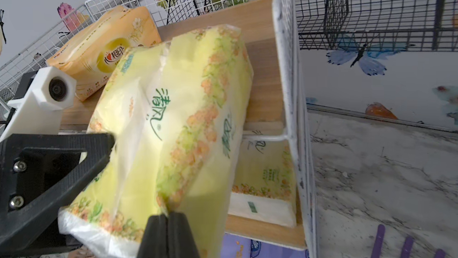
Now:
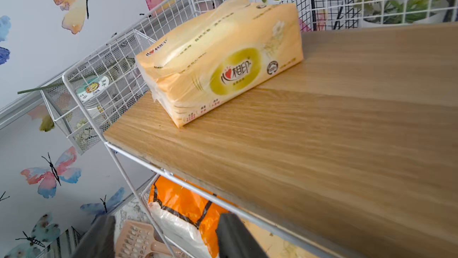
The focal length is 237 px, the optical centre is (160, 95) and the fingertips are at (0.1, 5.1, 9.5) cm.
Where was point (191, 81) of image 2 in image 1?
[82, 65]
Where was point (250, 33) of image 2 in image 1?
[118, 28]
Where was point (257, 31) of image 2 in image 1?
[123, 26]
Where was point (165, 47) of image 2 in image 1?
[67, 49]
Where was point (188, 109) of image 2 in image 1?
[85, 85]
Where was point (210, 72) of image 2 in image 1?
[95, 57]
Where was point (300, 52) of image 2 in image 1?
[158, 36]
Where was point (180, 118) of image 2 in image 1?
[80, 93]
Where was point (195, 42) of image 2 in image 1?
[86, 41]
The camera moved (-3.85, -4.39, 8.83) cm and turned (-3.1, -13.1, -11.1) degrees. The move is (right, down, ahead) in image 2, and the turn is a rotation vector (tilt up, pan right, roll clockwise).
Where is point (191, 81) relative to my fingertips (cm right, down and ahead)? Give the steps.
Match in image 1: (82, 65)
Lens distortion: small
Corrected for the turn = (82, 65) rotated by (3.1, 13.1, 11.1) degrees = (146, 45)
Shift in x = 146 - 191 = -45 px
Pixels from centre = 146 - 160 = -14 px
Depth = (focal length · move right - pixels from centre · move ahead) / shift = (237 · (-3.85) - (-14) · 8.83) / (-45) = (-912.45 - (-123.62)) / (-45) = -788.83 / (-45) = 17.5 cm
Right of the camera = (x - centre x) · depth / focal length = (191 - 160) · 17.5 / 237 = 2.3 cm
Down from the camera = (y - centre y) · depth / focal length = (81 - 95) · 17.5 / 237 = -1.0 cm
Offset = (right, down, depth) - fingertips = (2.3, -1.0, 17.5) - (0.1, 5.1, 9.5) = (2.2, -6.1, 8.0) cm
If I closed now, would that point be between the fingertips? no
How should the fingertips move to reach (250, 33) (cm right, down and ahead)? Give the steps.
Match in image 1: (118, 28)
Lens distortion: small
Corrected for the turn = (118, 28) rotated by (3.1, 13.1, 11.1) degrees = (187, 13)
Shift in x = 187 - 250 = -63 px
Pixels from centre = 187 - 160 = 27 px
Depth = (focal length · move right - pixels from centre · move ahead) / shift = (237 · (-3.85) - 27 · 8.83) / (-63) = (-912.45 - 238.41) / (-63) = -1150.86 / (-63) = 18.3 cm
Right of the camera ≈ 7.0 cm
Down from the camera ≈ -4.5 cm
Offset = (right, down, depth) - fingertips = (7.0, -4.5, 18.3) - (0.1, 5.1, 9.5) = (6.9, -9.6, 8.8) cm
If I closed now, would that point be between the fingertips? no
